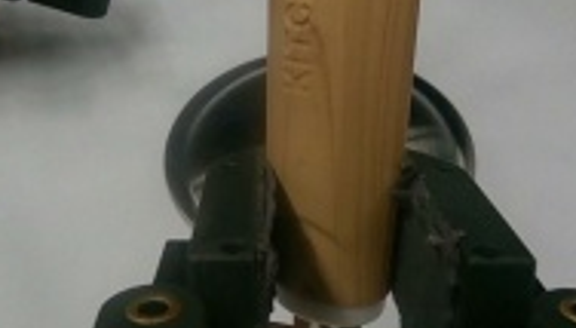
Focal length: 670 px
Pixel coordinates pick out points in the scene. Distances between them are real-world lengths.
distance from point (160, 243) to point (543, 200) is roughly 0.171 m
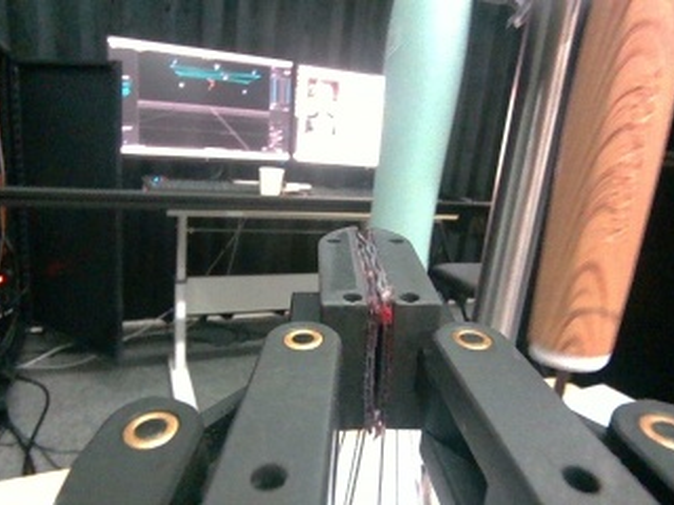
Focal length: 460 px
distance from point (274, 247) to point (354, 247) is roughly 1.857 m
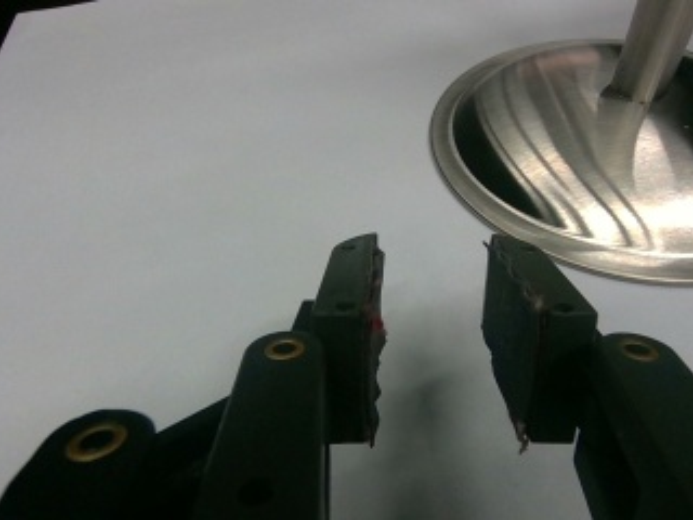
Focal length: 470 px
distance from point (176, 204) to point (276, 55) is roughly 0.111 m
